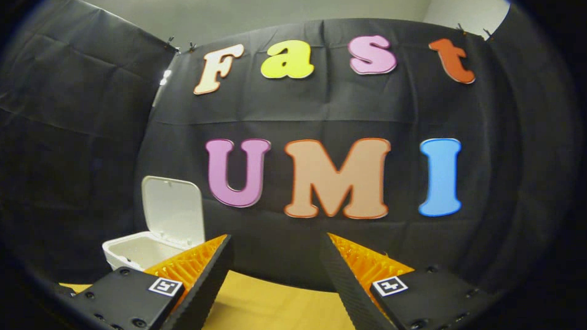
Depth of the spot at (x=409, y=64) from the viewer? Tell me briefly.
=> 24.2 inches or so.
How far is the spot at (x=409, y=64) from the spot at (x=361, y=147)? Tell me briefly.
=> Just about 18.2 inches.
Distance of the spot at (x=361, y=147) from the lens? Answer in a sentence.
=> It's about 24.2 inches away.
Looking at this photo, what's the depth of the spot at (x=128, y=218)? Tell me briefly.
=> 29.9 inches from the camera.
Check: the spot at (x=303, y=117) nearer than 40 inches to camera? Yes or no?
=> Yes
